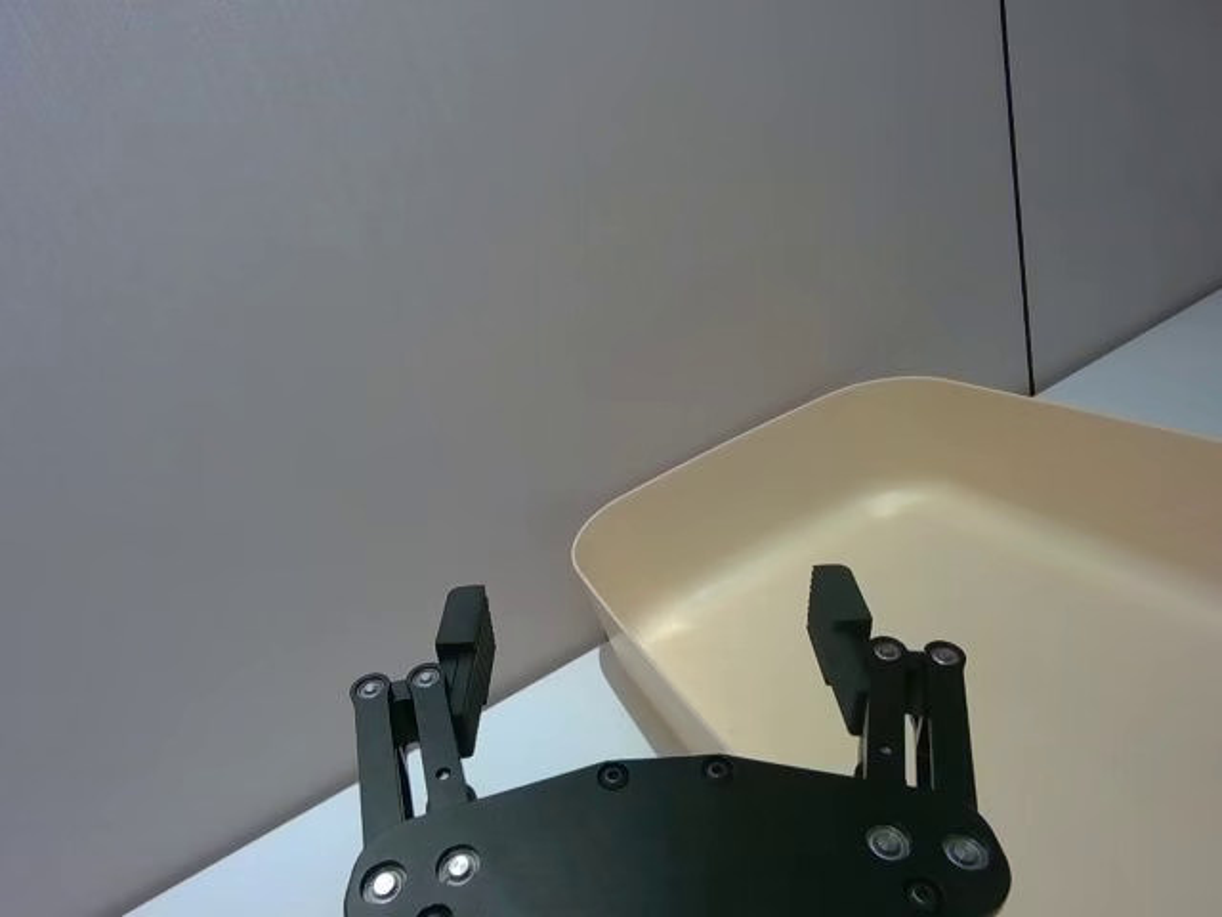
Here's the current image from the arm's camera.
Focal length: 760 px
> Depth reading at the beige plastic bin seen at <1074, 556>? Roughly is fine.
15 inches
